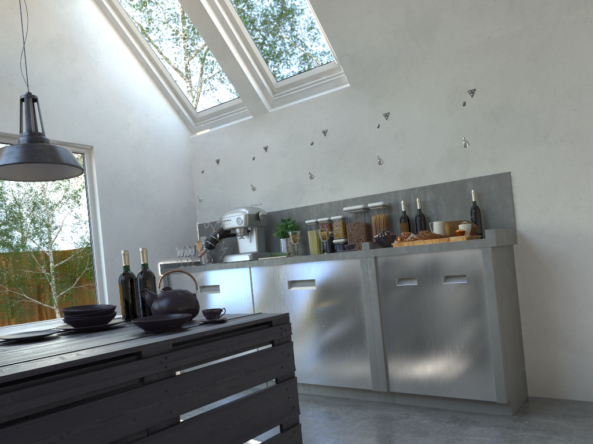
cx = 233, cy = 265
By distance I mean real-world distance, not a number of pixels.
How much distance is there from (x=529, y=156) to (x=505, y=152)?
0.14 metres

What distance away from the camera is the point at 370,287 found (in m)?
3.38

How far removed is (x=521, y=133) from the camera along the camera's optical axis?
10.7 ft

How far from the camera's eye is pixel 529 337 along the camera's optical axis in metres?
3.30

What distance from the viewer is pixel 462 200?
11.5 ft

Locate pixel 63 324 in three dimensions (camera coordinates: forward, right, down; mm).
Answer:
(2627, -885, 306)

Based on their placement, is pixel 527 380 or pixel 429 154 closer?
pixel 527 380

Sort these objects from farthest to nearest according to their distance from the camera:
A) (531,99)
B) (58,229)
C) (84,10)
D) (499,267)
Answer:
(84,10) → (58,229) → (531,99) → (499,267)

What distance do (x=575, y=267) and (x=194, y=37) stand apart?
3.40 m

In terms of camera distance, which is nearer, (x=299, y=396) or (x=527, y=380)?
(x=527, y=380)

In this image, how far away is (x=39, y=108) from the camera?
2.32 meters

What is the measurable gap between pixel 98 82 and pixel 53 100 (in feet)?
1.67

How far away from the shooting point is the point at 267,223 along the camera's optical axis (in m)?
4.57

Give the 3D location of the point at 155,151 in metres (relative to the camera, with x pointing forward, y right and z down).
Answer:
(4.78, -0.73, -1.08)

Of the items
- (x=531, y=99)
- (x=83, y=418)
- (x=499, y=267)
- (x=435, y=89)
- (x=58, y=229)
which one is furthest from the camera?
(x=58, y=229)

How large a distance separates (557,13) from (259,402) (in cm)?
301

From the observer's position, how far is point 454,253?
3.05 meters

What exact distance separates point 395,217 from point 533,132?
1.03 metres

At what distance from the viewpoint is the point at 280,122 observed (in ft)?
14.5

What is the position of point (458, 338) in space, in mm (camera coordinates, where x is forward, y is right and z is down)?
(3059, 1351, 444)

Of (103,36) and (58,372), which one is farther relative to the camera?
(103,36)

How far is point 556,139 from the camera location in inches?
124

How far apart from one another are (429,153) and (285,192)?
1258 millimetres
